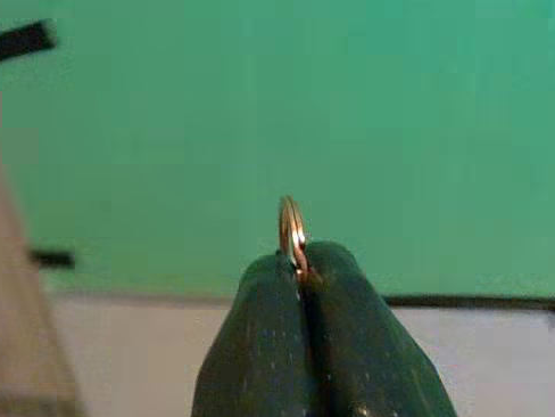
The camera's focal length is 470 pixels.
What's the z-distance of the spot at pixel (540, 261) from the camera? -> About 30.1 cm from the camera.
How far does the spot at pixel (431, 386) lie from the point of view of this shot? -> Approximately 6.1 cm.
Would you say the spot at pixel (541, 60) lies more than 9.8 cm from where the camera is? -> yes
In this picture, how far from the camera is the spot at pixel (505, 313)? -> Roughly 32.4 cm.
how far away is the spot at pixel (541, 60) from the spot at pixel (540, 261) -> They're about 12.9 cm apart.
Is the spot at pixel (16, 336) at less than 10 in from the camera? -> no
